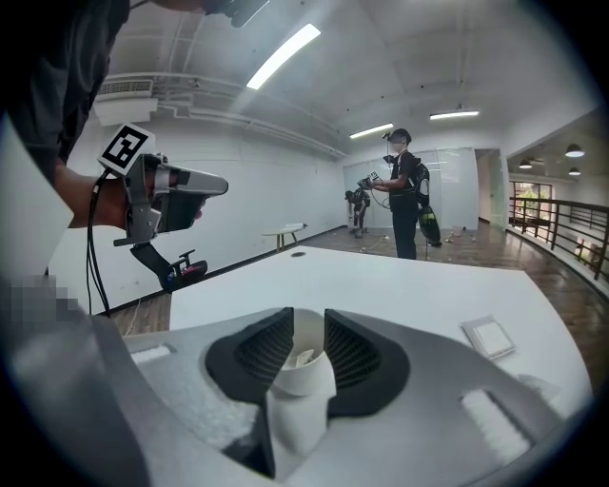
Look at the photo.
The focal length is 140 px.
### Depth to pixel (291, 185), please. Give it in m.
3.274 metres

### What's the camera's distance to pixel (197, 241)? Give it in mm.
1970 millimetres

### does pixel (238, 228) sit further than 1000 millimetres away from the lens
Yes

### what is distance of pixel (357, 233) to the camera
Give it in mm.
3439 millimetres

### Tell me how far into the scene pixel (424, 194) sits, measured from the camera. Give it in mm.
1084 millimetres

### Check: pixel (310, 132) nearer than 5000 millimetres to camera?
Yes

